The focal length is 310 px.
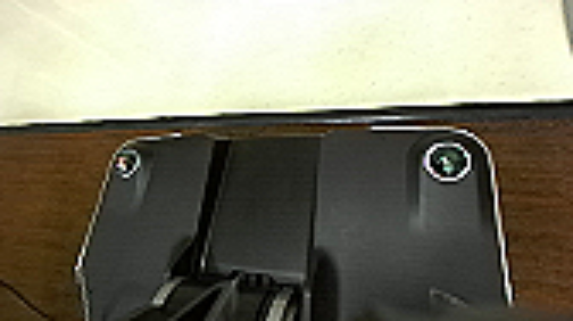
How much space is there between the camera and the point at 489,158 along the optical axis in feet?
1.318

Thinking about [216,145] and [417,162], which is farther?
[216,145]

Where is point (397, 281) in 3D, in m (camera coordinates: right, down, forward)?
(0.140, 0.153, 0.388)

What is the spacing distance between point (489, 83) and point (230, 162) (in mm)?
572

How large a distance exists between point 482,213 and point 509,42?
0.491 meters

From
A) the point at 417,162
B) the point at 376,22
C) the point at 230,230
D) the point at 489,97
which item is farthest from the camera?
the point at 376,22

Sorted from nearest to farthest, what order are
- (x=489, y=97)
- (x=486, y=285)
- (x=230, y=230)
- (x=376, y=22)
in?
(x=486, y=285) → (x=230, y=230) → (x=489, y=97) → (x=376, y=22)

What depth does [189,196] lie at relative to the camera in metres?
0.514

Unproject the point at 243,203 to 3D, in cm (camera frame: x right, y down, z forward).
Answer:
(-7.0, 7.2, 51.8)

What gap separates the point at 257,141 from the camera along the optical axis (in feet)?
1.865

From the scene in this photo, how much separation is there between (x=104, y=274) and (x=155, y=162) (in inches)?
8.18

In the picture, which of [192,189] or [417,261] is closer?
[417,261]

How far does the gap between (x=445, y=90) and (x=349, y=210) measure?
437 millimetres

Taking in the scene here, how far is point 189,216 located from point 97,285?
20.4 centimetres

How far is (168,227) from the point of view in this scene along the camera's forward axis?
506 mm

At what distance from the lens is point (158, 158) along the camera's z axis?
562 millimetres

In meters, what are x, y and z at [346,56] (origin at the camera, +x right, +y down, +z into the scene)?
(0.156, -0.268, 0.794)

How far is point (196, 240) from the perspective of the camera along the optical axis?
485 millimetres

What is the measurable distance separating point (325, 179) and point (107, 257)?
0.400 m

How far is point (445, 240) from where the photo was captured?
389mm

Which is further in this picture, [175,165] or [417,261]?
[175,165]

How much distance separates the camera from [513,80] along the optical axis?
0.644 metres

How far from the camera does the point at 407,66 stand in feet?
2.400
